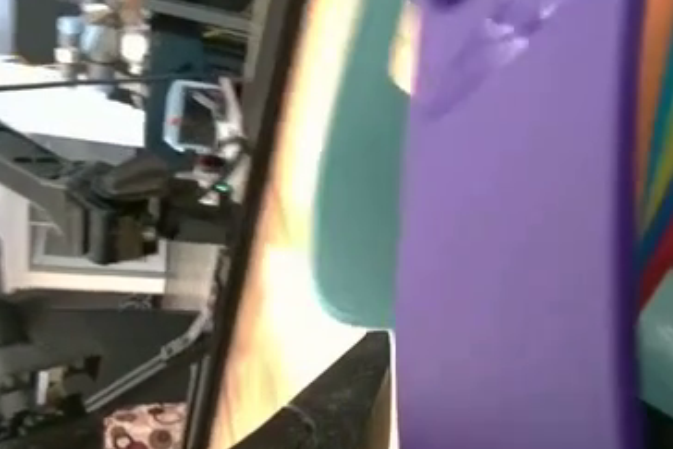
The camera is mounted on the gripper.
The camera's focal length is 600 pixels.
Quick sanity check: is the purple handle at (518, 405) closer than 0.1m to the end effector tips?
yes
